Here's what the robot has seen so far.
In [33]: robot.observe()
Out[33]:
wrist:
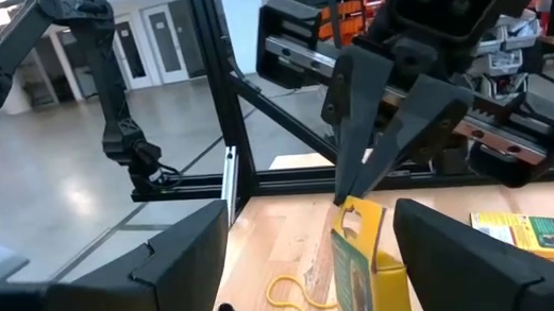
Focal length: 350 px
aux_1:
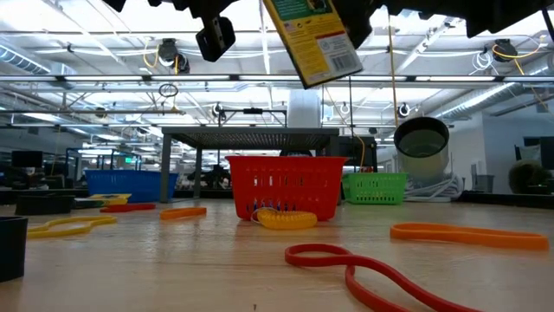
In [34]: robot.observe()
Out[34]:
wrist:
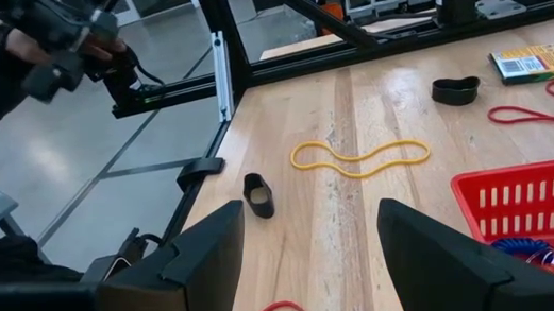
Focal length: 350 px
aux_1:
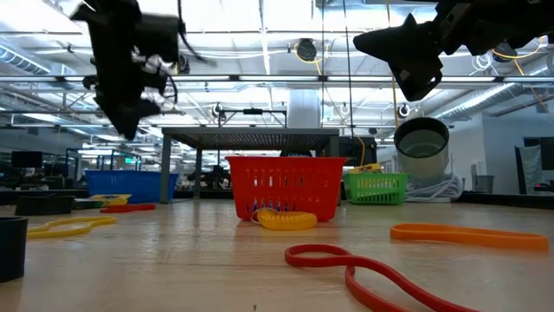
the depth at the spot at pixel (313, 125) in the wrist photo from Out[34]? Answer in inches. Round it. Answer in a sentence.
Along the camera's viewing axis, the spot at pixel (313, 125) in the wrist photo from Out[34] is 18in out.
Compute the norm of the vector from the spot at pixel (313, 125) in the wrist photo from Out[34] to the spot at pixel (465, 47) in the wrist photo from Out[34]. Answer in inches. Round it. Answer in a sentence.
The vector from the spot at pixel (313, 125) in the wrist photo from Out[34] to the spot at pixel (465, 47) in the wrist photo from Out[34] has a length of 10in.
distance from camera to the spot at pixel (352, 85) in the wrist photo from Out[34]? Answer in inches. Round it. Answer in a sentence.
The depth of the spot at pixel (352, 85) in the wrist photo from Out[34] is 20in.
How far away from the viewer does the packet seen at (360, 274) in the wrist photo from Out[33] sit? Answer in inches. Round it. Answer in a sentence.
Seen from the camera, the packet seen at (360, 274) in the wrist photo from Out[33] lies at a depth of 4in.
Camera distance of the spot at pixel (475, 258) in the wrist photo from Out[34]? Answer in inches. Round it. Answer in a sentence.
The spot at pixel (475, 258) in the wrist photo from Out[34] has a depth from the camera of 3in.
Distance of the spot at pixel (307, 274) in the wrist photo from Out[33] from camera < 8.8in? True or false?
False.
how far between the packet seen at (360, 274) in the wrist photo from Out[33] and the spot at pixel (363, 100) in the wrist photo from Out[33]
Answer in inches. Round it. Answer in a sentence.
The distance from the packet seen at (360, 274) in the wrist photo from Out[33] to the spot at pixel (363, 100) in the wrist photo from Out[33] is 4in.
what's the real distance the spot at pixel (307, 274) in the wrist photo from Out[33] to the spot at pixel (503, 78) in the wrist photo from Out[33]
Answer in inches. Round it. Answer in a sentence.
Taking depth into account, the spot at pixel (307, 274) in the wrist photo from Out[33] and the spot at pixel (503, 78) in the wrist photo from Out[33] are 78in apart.
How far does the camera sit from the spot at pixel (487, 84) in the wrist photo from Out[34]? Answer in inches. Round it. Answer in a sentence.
Relative to the camera, the spot at pixel (487, 84) in the wrist photo from Out[34] sits at a depth of 16in.
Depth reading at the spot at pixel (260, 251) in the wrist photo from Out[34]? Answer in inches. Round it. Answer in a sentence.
The distance from the camera to the spot at pixel (260, 251) in the wrist photo from Out[34] is 12in.
